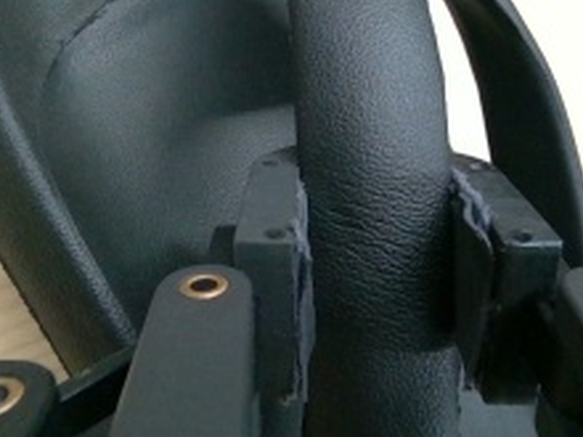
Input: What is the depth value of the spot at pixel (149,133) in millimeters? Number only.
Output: 102
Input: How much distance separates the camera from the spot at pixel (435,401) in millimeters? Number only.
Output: 86
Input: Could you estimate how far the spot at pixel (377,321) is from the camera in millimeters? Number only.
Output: 84
